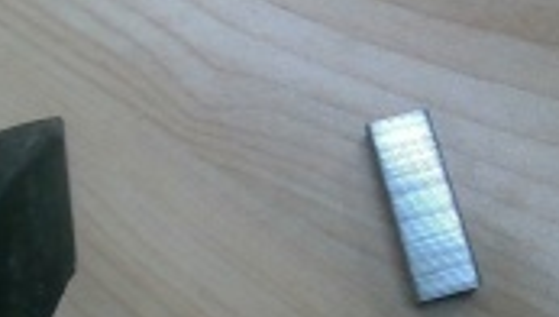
Operator: Estimate the distance from the camera to point column 66, row 72. Give it in centimeters. Digits only.
Robot: 16.0
Operator: i need the depth for point column 363, row 150
Give it in centimeters. Digits only.
Robot: 14.7
Operator: Let me know the depth of point column 340, row 114. Give it in centimeters. Digits only.
Robot: 14.9
Operator: Need depth of point column 534, row 40 from the camera. Give it in centimeters. Digits only.
Robot: 14.8
Operator: Tell me the distance between the camera and point column 150, row 140. Give it in centimeters. Digits only.
Robot: 15.3
Operator: Estimate depth: point column 534, row 192. Give it in centimeters. Digits only.
Robot: 14.1
